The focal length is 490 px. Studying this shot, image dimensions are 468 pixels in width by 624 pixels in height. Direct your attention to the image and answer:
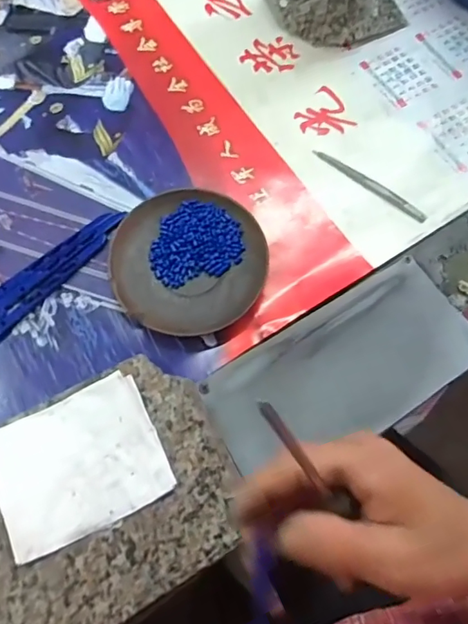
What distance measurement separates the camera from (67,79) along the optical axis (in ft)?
1.39

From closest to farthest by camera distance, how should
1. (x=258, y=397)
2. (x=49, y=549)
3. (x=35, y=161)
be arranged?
(x=49, y=549) < (x=258, y=397) < (x=35, y=161)

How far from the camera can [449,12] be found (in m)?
0.48

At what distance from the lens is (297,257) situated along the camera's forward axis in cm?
38.8

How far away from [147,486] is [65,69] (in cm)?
36.0

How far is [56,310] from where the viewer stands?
36.1cm

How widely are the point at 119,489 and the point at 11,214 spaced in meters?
0.22

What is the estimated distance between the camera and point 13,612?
28.5cm

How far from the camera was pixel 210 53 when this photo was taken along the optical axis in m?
0.44

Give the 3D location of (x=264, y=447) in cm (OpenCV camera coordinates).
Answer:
(2.0, 8.9, 33.9)

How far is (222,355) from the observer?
35.4 centimetres

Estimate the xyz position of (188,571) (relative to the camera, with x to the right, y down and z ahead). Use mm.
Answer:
(-26, 147, 298)

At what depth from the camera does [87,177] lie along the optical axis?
39.5 centimetres

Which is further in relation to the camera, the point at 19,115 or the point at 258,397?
the point at 19,115

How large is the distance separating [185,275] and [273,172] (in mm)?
121

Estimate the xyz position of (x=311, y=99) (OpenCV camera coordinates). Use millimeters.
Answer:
(71, -194, 433)

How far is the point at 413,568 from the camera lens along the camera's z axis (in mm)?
229

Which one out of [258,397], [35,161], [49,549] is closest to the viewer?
[49,549]

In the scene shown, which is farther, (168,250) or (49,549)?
(168,250)

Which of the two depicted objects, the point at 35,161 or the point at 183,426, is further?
the point at 35,161

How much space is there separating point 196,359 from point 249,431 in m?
0.06

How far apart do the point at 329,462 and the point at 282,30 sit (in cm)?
40.8

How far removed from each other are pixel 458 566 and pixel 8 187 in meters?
0.39
